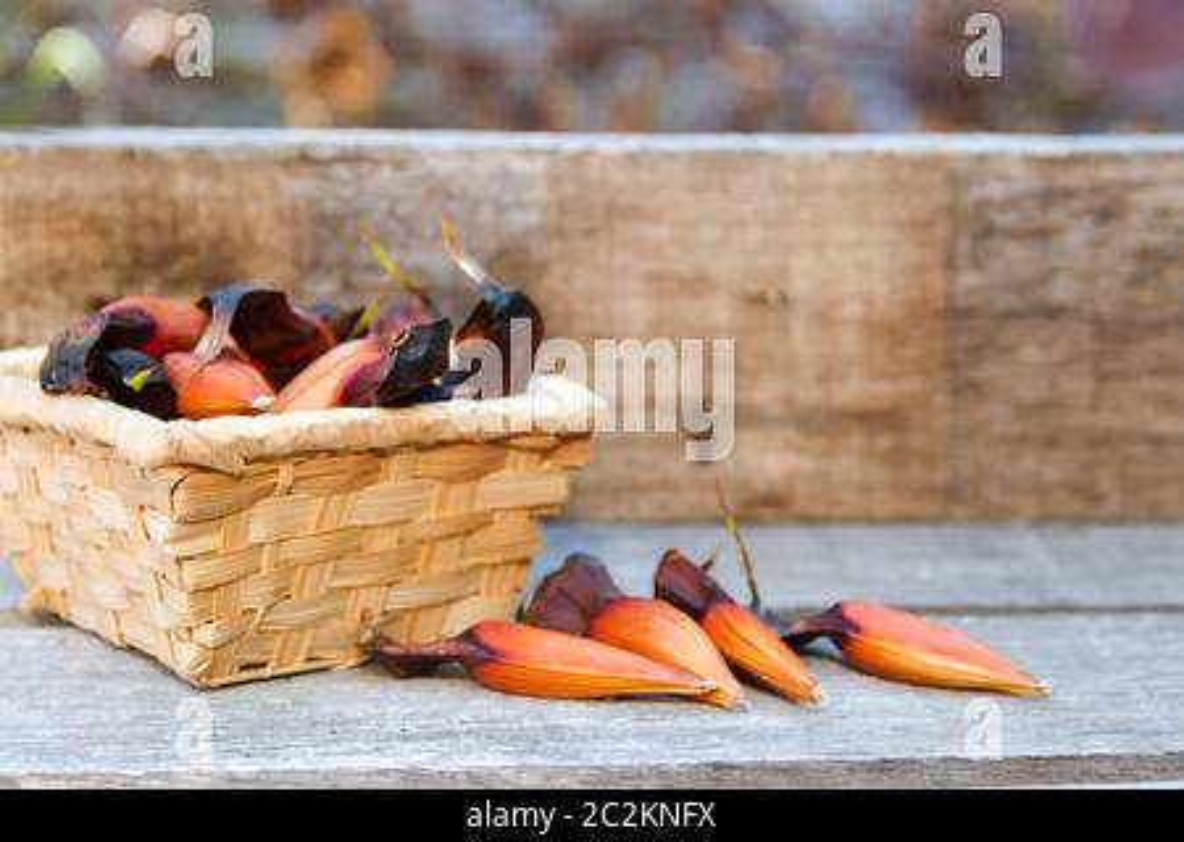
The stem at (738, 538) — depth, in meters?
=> 0.571 meters.
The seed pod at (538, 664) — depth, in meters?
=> 0.544 meters.
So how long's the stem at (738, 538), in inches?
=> 1.1 inches.
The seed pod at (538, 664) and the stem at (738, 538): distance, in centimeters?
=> 5.1 centimeters.
